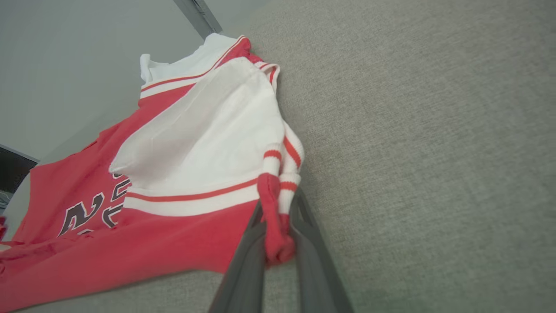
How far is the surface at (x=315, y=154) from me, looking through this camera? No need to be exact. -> About 140 mm.
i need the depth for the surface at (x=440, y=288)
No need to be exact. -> Estimated at 91 mm.
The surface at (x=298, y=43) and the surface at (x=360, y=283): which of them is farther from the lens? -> Looks like the surface at (x=298, y=43).
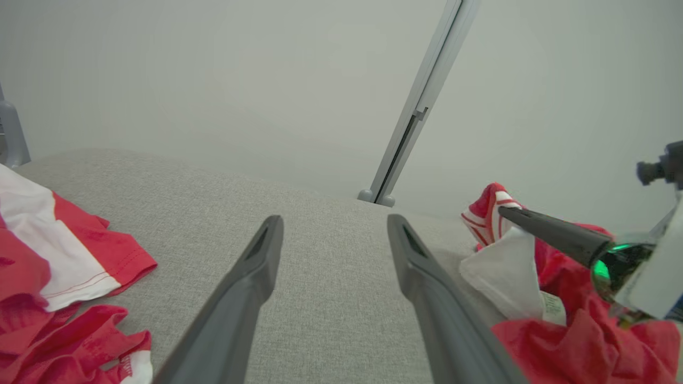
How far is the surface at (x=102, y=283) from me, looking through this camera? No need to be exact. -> About 176 mm.
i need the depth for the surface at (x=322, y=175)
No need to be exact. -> Estimated at 743 mm.
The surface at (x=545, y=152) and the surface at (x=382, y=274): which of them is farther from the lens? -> Looks like the surface at (x=545, y=152).
